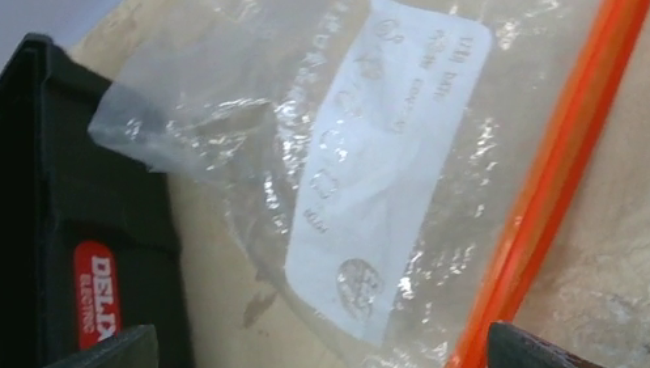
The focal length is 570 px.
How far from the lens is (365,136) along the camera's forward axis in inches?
8.35

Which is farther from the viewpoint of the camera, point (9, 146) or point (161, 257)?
point (9, 146)

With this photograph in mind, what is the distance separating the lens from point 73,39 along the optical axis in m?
0.639

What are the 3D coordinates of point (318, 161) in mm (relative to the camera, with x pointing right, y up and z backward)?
(-3, 9, -223)

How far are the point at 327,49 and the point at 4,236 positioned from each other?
1.091 feet

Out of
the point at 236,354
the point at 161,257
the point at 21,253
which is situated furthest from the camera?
the point at 21,253

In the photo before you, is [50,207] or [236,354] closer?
[50,207]

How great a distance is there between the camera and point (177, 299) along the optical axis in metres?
0.373

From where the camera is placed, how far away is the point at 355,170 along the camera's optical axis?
216mm

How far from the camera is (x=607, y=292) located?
0.209 metres

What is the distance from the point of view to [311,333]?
0.304 m

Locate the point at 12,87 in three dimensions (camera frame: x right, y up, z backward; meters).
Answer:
(-0.233, 0.072, -0.421)

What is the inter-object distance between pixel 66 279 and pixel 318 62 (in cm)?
18.4

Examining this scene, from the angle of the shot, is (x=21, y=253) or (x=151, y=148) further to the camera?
(x=21, y=253)

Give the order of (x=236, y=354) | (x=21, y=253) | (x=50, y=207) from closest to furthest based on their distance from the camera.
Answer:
(x=50, y=207) → (x=236, y=354) → (x=21, y=253)

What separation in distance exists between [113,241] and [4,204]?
0.154m

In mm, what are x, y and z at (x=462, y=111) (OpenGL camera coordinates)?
(49, 26, -203)

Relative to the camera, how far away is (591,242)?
21.6 cm

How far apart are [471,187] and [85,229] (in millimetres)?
224

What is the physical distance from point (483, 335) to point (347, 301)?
0.177ft

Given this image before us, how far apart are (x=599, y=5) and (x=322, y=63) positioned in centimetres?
11.8

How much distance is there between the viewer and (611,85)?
217 mm

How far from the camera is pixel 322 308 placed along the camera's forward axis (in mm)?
236
